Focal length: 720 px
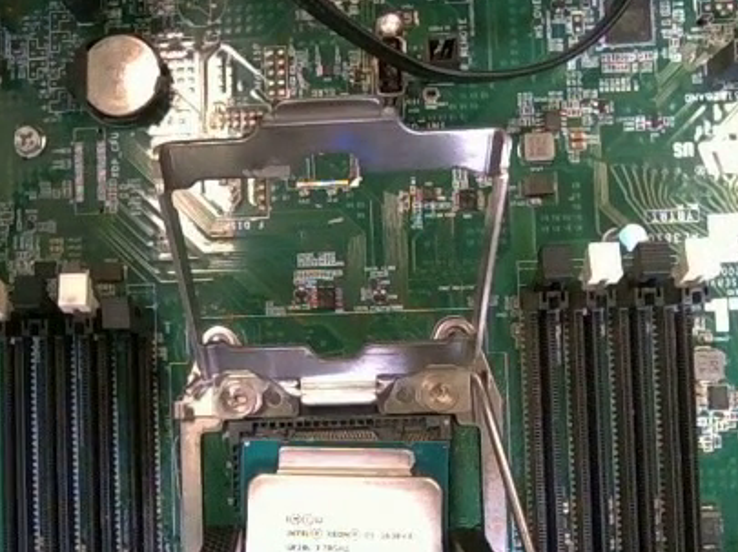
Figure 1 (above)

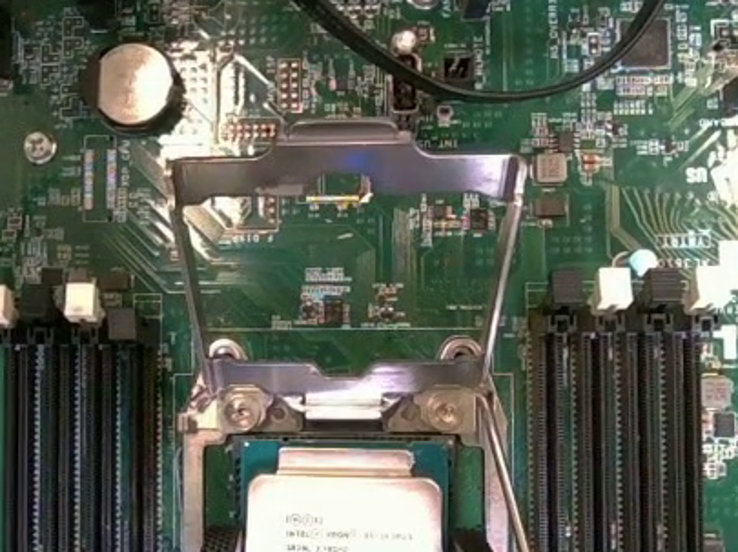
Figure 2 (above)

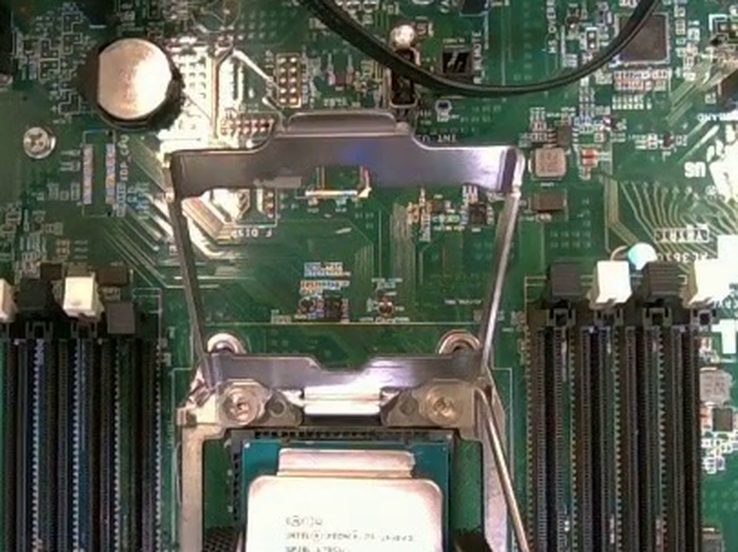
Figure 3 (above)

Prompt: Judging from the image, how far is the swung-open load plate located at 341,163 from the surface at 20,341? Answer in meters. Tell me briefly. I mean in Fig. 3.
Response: 0.09 meters or so.

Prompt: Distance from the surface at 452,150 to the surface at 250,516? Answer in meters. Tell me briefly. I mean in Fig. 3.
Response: Roughly 0.09 meters.

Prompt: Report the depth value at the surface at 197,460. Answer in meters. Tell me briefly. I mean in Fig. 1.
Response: Estimated at 0.17 meters.

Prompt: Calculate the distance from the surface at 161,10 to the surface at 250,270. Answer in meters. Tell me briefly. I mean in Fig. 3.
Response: About 0.07 meters, straight-line.

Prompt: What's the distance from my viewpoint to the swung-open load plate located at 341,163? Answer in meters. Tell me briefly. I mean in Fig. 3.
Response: Maybe 0.13 meters.

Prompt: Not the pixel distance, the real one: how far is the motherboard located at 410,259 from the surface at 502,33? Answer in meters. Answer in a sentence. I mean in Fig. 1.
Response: I get 0.06 meters.

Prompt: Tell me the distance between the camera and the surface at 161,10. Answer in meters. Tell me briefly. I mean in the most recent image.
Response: Looks like 0.18 meters.

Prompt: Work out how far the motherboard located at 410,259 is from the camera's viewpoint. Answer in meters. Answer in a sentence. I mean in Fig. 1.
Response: It's about 0.18 meters away.

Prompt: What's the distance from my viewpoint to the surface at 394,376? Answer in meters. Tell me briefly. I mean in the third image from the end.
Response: About 0.17 meters from the camera.

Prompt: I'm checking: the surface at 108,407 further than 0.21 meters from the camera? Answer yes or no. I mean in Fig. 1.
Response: No.

